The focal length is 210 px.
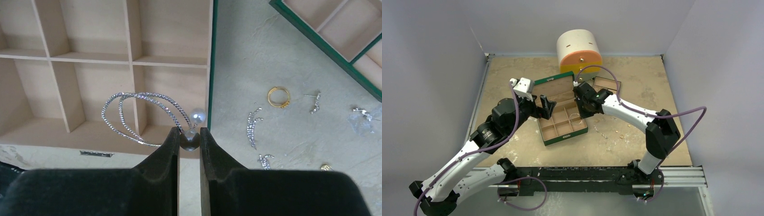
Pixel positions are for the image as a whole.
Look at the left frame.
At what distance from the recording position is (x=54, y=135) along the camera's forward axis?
224 millimetres

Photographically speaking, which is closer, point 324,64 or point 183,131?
point 183,131

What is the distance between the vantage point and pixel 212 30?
6.09 inches

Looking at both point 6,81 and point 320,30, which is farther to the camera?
point 6,81

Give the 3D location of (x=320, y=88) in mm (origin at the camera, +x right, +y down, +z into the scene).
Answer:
(135, -20, 214)

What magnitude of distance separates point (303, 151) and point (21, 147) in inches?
14.99

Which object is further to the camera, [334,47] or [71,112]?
[71,112]

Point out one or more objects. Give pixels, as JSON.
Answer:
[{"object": "silvery wire hoop", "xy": [149, 95]}, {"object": "gold ring", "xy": [278, 96]}]

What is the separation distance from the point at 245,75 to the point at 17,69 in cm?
25.6

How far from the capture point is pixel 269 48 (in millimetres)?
203

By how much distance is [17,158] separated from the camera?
305 millimetres

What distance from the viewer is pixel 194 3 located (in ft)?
0.620

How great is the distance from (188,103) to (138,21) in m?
0.096

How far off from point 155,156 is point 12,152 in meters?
0.324

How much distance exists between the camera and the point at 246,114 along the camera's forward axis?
0.235 metres

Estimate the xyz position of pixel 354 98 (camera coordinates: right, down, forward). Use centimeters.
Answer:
(17.2, -1.0, 21.4)

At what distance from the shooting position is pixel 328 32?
188mm

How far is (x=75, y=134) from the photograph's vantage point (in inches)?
8.92
